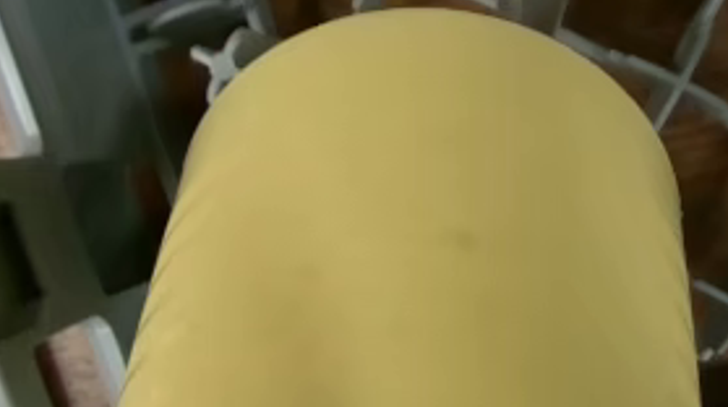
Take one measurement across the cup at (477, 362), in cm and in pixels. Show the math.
Physical span ~ 5.7 cm
Endpoints: (131, 362), (695, 362)
Span in the image = 695 - 131 = 564 px
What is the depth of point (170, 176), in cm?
22.0
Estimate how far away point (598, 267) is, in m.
0.081
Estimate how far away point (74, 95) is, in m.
0.186
